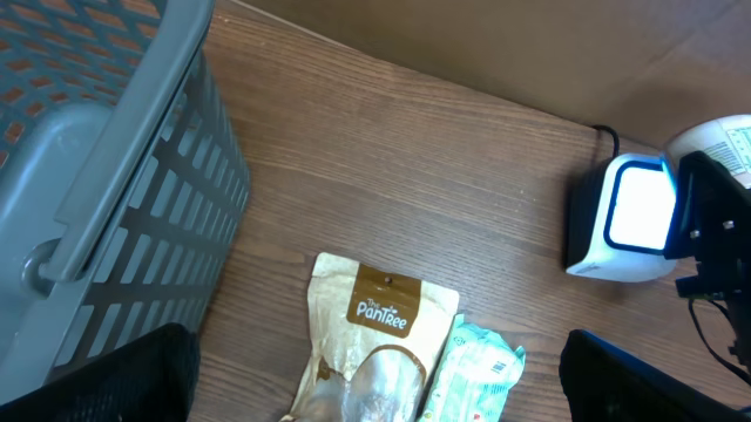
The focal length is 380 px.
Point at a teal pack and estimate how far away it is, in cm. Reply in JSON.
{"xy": [481, 367], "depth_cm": 37.3}
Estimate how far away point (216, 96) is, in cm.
24.3
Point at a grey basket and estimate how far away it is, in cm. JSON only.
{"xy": [126, 176], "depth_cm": 14.9}
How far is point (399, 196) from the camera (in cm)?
42.8
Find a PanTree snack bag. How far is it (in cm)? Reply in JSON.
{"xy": [381, 312], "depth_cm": 36.8}
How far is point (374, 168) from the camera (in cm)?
43.4
